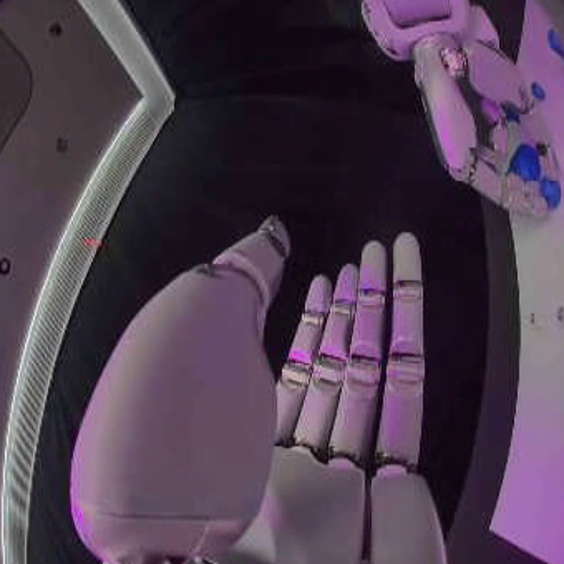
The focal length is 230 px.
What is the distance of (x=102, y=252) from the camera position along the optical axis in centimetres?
97.5

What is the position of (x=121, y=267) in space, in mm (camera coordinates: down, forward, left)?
(-71, 880, 738)

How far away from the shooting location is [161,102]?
130.1cm

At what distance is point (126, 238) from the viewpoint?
37.32 inches

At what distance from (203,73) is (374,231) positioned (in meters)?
1.297

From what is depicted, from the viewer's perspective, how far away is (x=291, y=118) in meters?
0.951

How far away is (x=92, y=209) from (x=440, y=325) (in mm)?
1624

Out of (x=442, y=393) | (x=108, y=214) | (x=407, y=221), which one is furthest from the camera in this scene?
(x=108, y=214)

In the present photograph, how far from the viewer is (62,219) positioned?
0.855m

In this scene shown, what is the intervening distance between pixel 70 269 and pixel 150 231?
56.7cm

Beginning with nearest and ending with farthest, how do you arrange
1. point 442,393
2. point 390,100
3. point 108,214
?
point 442,393 → point 390,100 → point 108,214

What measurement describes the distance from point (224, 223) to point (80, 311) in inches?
34.85

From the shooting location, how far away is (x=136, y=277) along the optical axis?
830 millimetres

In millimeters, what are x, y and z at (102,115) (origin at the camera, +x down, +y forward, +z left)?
(-886, 981, 1063)

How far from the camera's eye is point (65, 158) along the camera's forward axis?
0.830 m

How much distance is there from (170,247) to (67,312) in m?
0.758

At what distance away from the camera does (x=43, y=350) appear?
0.745 meters

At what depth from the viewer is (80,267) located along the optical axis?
93.2 centimetres

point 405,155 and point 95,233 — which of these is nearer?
point 405,155

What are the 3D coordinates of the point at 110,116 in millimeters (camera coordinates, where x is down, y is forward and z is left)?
(-890, 1030, 1033)

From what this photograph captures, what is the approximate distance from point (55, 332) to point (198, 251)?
37.77 inches

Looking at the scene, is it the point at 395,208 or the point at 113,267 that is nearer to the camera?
the point at 395,208

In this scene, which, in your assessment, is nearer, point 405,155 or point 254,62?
point 405,155
